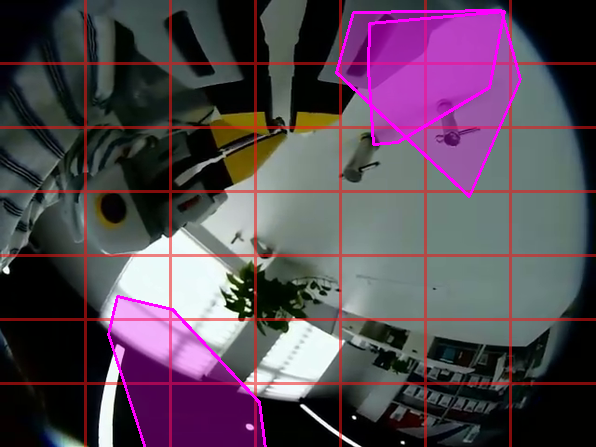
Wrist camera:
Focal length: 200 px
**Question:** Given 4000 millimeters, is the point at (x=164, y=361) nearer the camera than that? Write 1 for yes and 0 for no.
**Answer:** 1

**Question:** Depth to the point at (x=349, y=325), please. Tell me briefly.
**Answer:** The point at (x=349, y=325) is at a depth of 2684 millimeters.

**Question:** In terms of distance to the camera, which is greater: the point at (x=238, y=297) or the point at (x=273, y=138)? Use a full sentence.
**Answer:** Of the point at (x=238, y=297) and the point at (x=273, y=138), the camera is farther from the point at (x=238, y=297).

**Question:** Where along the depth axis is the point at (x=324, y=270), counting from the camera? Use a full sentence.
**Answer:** The camera is separated from the point at (x=324, y=270) by 694 millimeters.

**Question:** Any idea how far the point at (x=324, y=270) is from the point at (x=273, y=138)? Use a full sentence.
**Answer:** The point at (x=324, y=270) and the point at (x=273, y=138) are 638 millimeters apart.

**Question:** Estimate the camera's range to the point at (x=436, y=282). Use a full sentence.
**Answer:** The point at (x=436, y=282) has a depth from the camera of 323 millimeters.

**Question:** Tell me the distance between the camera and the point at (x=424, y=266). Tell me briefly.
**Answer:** The depth at the point at (x=424, y=266) is 312 millimeters.

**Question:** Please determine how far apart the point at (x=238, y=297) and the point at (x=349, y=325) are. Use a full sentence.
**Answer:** The actual distance between the point at (x=238, y=297) and the point at (x=349, y=325) is close to 2601 millimeters.

